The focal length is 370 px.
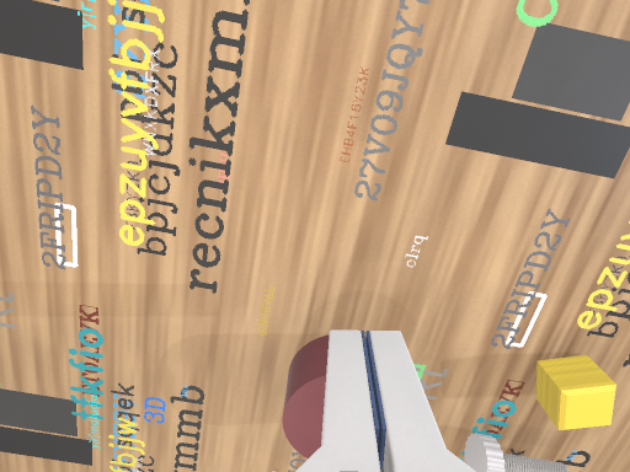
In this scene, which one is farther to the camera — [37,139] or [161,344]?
[161,344]

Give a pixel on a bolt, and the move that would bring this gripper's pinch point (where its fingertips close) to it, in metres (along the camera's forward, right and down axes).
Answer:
[494,460], offset (0.032, 0.055, 0.054)

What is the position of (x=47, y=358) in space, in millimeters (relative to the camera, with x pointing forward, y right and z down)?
(154, -110, 51)

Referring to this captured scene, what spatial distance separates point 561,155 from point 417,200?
0.156ft

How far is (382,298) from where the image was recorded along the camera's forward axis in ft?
0.46

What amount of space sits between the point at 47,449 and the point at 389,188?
193mm

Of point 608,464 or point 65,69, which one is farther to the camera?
point 608,464

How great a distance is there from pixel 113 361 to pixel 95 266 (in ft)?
0.14

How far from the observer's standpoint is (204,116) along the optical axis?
0.12 m

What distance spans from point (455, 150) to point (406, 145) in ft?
0.05

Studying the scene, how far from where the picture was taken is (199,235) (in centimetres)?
13.4

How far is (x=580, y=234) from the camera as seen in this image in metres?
0.13

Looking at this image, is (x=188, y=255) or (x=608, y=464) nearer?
(x=188, y=255)

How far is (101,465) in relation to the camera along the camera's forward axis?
17.6 cm

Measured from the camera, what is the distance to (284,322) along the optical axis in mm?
146

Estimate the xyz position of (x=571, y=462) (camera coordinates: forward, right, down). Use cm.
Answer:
(16.9, 11.6, 10.2)

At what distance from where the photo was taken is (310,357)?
14.0 centimetres

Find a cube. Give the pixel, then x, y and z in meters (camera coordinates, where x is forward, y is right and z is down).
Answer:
(575,392), at (0.132, 0.092, 0.055)

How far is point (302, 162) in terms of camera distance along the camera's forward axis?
124mm
